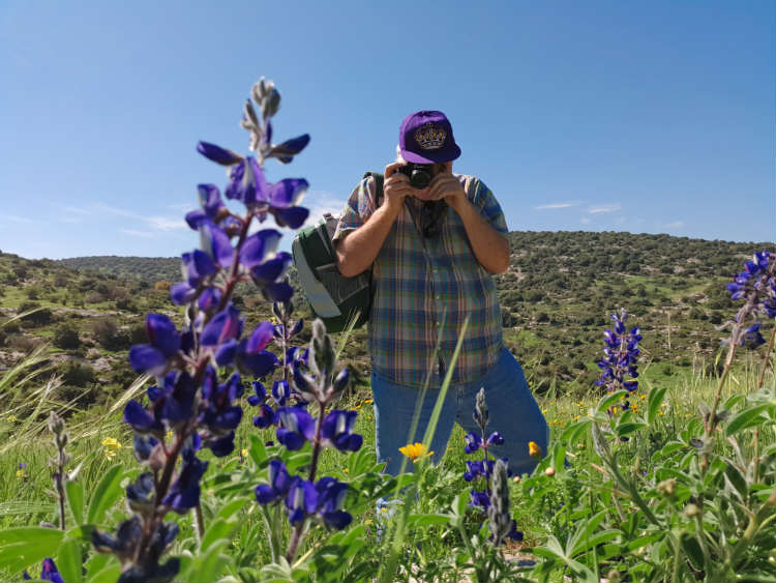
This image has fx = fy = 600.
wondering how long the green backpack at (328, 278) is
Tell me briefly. 0.42 meters, roughly.
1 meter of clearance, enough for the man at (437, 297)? Yes.
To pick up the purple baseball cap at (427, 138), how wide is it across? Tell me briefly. Best guess: 0.19 meters.
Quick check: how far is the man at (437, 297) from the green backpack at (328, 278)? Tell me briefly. Just about 0.39 meters.
